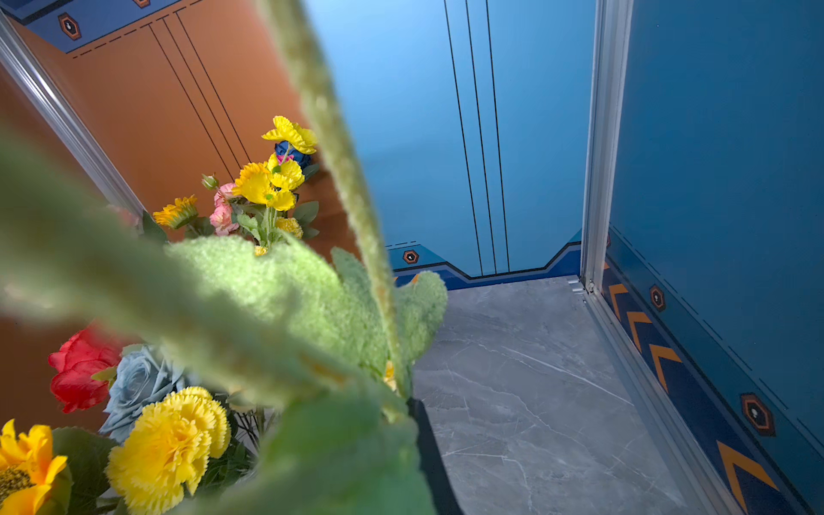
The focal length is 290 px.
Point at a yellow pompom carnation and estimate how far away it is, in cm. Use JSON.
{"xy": [169, 445], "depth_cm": 22.6}
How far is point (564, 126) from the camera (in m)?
0.610
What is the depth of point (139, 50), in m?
0.635
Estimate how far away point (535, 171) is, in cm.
66.5
